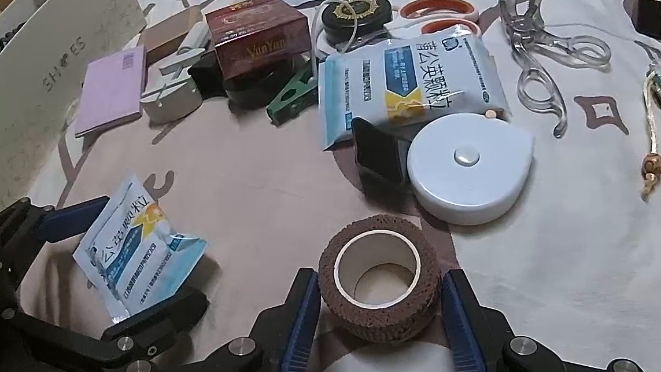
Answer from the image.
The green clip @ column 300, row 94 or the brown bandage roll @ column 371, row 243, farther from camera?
green clip
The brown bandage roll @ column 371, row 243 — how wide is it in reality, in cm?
3.9
